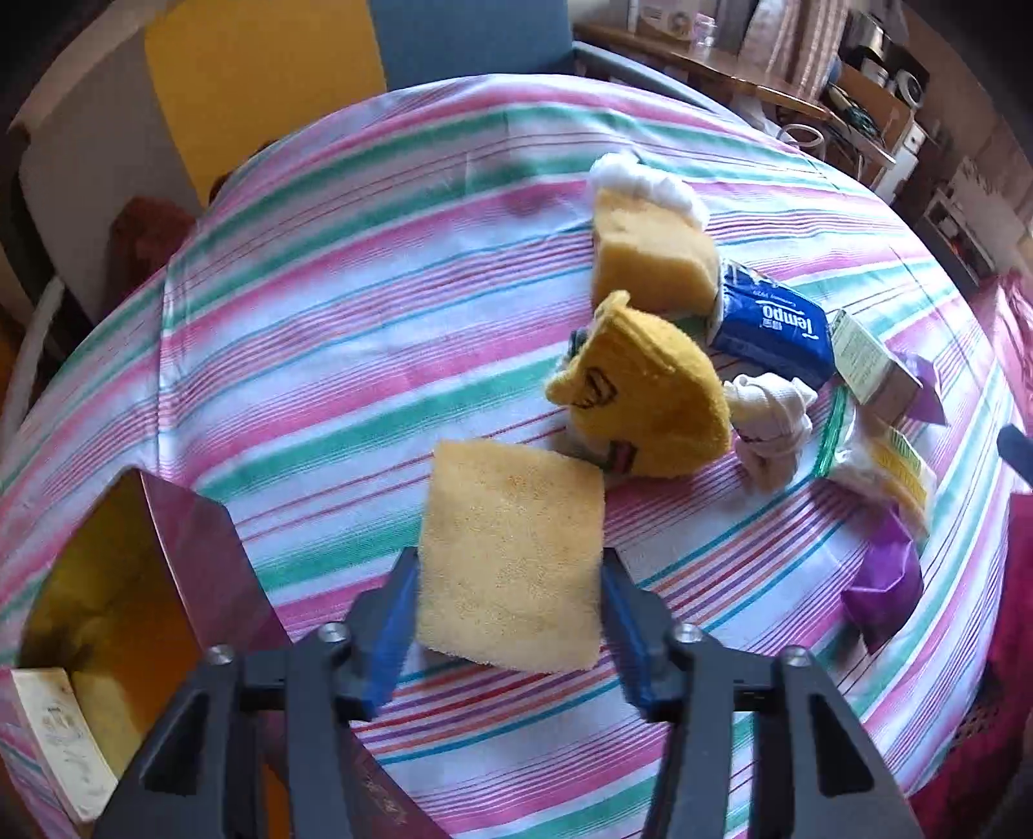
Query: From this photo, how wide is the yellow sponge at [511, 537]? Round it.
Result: 5 cm
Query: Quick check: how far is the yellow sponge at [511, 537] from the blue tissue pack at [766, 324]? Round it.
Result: 16 cm
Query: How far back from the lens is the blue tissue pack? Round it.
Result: 16 cm
